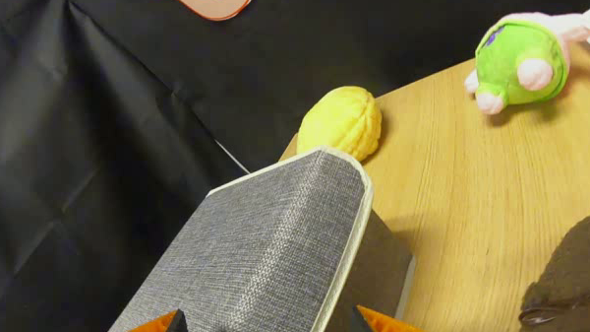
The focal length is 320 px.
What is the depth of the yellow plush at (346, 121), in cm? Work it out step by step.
Physical size: about 13.0 cm
Edges: (305, 117), (381, 126)
Size in pixels = sqrt((381 - 305)^2 + (126 - 117)^2) = 77 px
Depth = focal length * physical size / size in pixels = 320 * 13.0 / 77 = 54.0 cm
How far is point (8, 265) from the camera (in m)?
0.644
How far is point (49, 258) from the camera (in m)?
0.726
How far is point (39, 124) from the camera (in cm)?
79.0
